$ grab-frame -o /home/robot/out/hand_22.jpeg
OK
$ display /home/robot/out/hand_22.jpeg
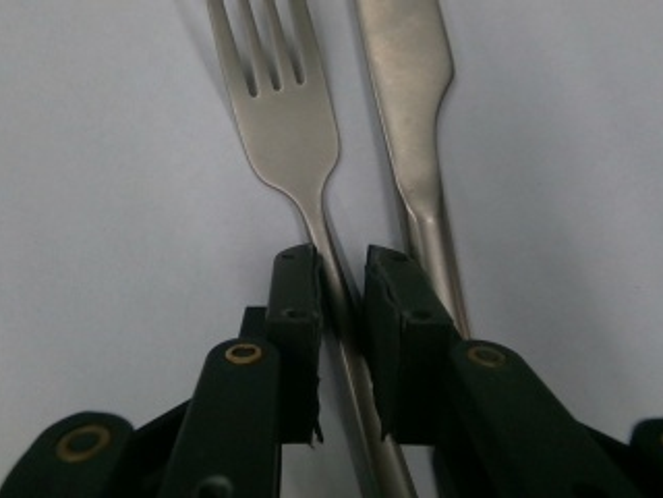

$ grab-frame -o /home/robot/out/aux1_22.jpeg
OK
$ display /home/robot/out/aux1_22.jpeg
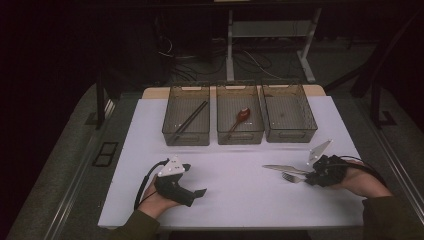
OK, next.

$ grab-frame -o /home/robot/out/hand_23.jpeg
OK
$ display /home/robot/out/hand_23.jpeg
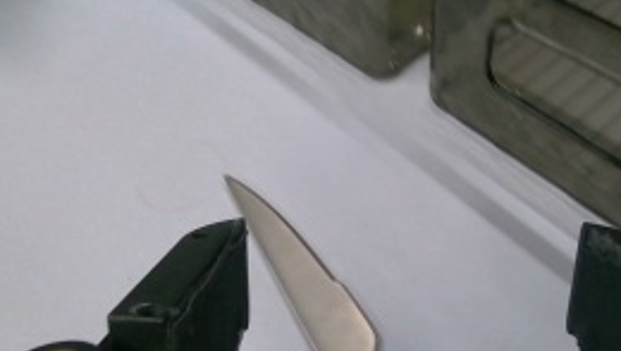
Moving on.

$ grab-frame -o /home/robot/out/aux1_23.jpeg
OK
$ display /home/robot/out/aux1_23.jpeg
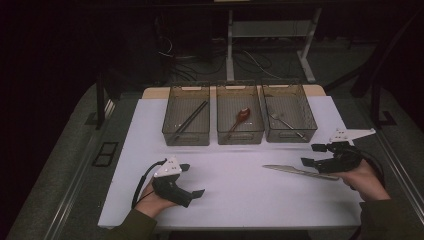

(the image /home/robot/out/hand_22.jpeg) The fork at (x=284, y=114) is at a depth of 10 cm.
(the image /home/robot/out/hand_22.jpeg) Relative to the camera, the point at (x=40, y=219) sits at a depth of 10 cm.
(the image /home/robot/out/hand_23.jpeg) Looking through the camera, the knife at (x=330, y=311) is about 18 cm away.
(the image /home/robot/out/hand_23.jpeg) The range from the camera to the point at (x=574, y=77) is 23 cm.
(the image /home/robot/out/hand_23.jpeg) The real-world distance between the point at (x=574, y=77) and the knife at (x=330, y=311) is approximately 15 cm.
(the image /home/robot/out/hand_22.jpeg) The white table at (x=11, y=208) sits 10 cm from the camera.
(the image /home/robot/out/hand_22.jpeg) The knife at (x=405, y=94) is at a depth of 11 cm.
